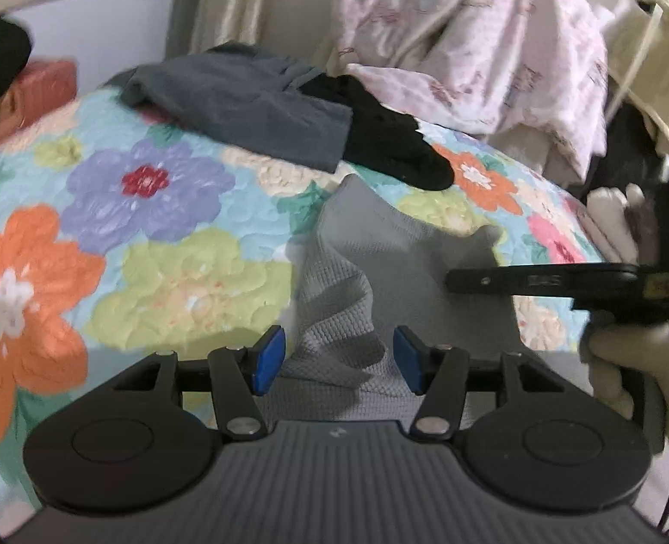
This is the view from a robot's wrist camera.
Am I right that the dark grey garment near (246, 108) is closer to the camera than the floral bedspread near (160, 259), or not? (yes/no)
No.
Can you tell how far the pink printed cloth near (483, 65) is from the camera, in metres? Leave out the unit.
0.543
Am I right that the point at (244, 151) is closer to the camera than the black garment near (392, 138), or not? (yes/no)
Yes.
camera-to-point at (303, 45) minus camera-to-point at (410, 48), in metres? Leave out the unit.
0.323
What's the camera depth reading for the point at (486, 197), in metres? Leave out the unit.
0.414
